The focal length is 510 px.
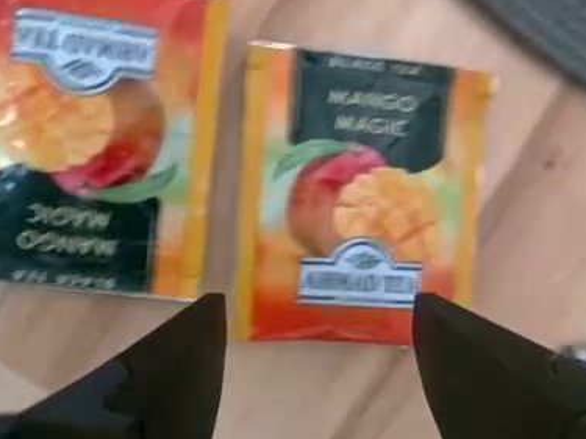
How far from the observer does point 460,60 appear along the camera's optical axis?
14.2cm

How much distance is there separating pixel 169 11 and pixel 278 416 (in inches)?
4.21

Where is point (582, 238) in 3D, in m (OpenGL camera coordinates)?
(0.084, -0.005, -0.148)

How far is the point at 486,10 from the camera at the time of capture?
0.466 ft

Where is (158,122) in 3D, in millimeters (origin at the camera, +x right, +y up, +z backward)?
(-33, 24, -124)

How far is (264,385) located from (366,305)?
0.112 ft

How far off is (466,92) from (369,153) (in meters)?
0.032

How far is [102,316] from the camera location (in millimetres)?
126

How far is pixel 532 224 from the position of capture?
0.146 m

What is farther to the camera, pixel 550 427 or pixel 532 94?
pixel 532 94

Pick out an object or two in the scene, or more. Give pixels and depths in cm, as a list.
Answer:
- mango sachet [363,196]: 13.4 cm

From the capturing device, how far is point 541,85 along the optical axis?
0.479ft

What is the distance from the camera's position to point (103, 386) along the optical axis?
64 millimetres

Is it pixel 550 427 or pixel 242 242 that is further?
pixel 242 242

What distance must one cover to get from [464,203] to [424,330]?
52mm

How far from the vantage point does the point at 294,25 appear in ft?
0.441

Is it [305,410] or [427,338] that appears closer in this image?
[427,338]

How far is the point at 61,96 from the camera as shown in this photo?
4.65 inches
